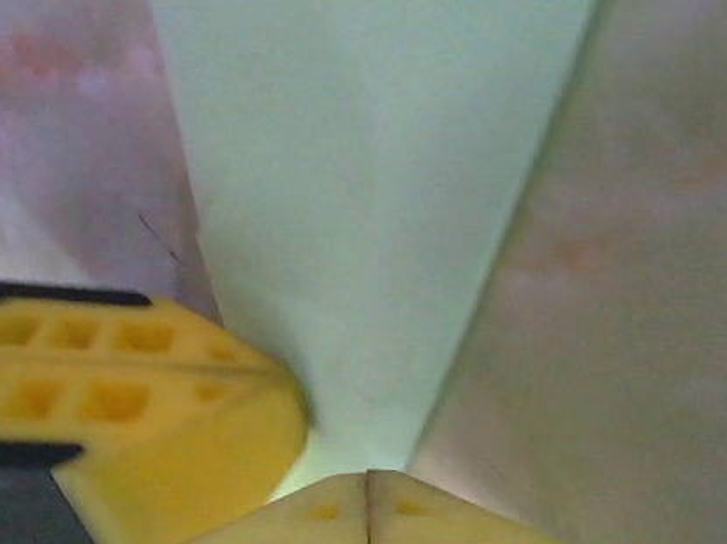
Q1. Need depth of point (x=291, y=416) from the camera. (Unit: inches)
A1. 4.6

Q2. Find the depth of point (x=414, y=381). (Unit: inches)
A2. 4.0

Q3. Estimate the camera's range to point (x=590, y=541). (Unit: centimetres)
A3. 8.8

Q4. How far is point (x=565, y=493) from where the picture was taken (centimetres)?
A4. 8.8

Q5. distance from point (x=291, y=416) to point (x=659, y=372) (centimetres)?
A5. 6.4

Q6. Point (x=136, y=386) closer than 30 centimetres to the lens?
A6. Yes.

